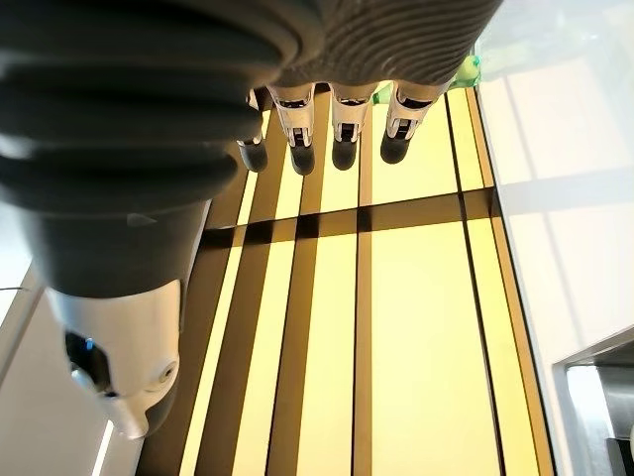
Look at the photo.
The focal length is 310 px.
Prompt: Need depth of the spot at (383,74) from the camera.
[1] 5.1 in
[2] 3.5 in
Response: 2

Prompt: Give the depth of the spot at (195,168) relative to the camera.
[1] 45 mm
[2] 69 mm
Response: 2

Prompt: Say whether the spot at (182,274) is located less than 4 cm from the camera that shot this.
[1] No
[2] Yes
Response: 1

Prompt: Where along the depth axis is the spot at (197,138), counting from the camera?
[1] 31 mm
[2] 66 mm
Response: 2

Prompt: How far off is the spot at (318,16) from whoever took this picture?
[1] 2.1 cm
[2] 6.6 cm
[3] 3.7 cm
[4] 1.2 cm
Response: 2

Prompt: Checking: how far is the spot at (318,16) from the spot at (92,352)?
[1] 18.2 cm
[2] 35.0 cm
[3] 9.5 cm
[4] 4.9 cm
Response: 3

